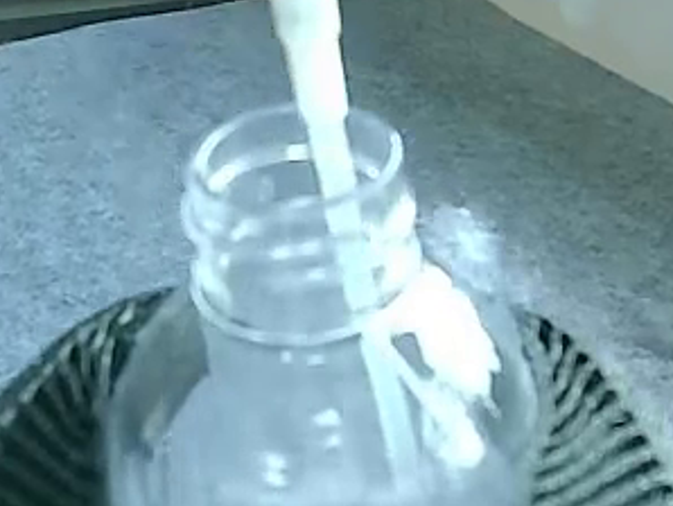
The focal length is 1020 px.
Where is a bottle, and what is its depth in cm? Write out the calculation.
Pixel: (321, 443)
Endpoints: (120, 379), (531, 379)
Size in pixels = 531 - 120 = 411 px
True size ≈ 4.3 cm
Distance = focal length × true size / size in pixels = 1020 × 4.3 / 411 = 10.7 cm
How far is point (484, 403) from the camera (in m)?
0.103
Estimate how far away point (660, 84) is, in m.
0.653
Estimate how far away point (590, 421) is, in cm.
9.8
